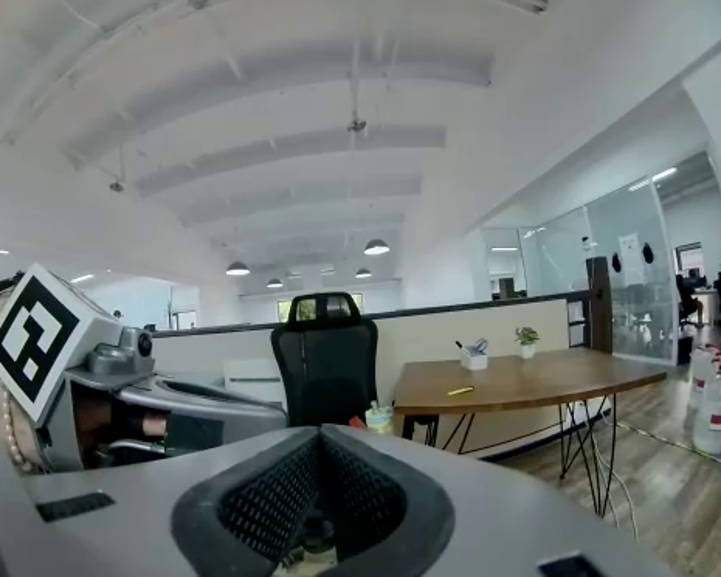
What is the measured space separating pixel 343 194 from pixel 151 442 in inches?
203.21

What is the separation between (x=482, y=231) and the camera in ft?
14.68

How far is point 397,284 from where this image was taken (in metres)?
6.65

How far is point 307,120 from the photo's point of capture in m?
2.90

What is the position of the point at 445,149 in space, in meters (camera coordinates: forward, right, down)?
(3.856, 1.562, -2.457)

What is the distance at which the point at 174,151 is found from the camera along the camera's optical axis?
2605 millimetres

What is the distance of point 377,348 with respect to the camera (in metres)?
1.26

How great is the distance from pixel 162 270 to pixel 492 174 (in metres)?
6.11

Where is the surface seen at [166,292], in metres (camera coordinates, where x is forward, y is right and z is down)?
(4.698, -4.853, 0.016)

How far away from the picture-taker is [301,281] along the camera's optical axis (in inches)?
258.59

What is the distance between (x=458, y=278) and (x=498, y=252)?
111.8cm

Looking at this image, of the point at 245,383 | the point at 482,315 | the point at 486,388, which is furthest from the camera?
the point at 482,315

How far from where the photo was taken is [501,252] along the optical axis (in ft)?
14.64

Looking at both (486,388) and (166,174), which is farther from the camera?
(166,174)

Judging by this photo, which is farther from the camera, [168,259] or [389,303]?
[389,303]

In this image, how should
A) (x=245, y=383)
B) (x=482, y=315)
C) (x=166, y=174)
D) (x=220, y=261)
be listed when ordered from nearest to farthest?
(x=245, y=383) < (x=482, y=315) < (x=166, y=174) < (x=220, y=261)

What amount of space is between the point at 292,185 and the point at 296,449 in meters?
4.84

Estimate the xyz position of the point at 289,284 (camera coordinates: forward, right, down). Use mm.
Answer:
(6532, -2049, -130)

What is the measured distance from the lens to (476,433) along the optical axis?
1.31m

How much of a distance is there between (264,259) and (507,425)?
256.54 inches

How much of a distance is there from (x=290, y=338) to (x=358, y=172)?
4040 millimetres

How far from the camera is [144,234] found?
11.307ft

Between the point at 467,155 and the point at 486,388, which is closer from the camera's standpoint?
the point at 486,388
